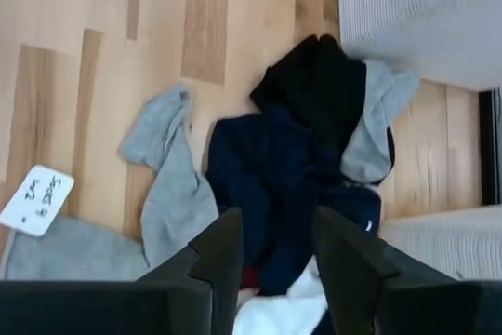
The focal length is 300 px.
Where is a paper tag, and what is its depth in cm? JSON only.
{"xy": [33, 207], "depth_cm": 22.6}
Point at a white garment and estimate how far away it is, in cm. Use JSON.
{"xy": [286, 314], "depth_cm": 24.8}
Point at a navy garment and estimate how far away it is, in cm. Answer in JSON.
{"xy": [274, 177], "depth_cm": 28.6}
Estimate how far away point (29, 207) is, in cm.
22.6
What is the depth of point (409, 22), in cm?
30.0
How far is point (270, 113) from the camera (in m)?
0.30
